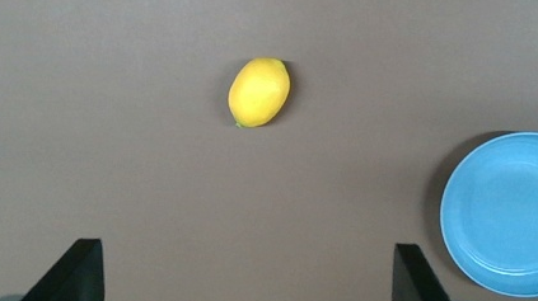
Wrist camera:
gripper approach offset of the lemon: 15 inches.
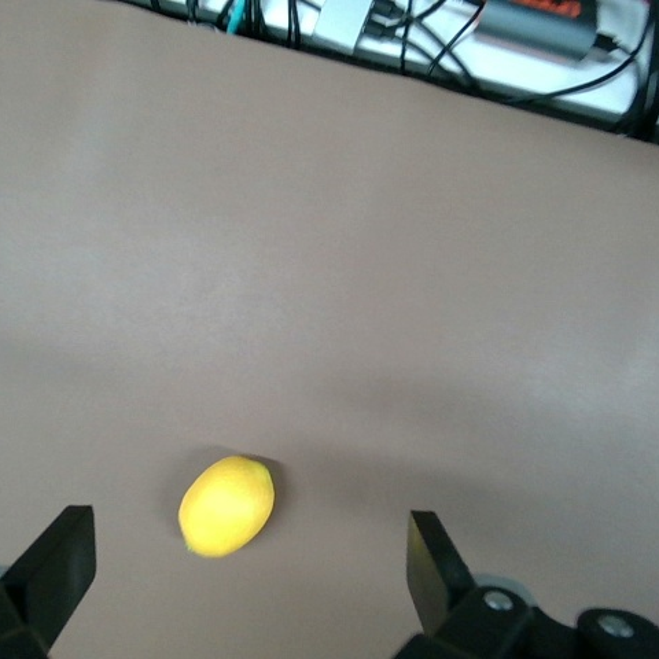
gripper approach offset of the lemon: 9 inches.
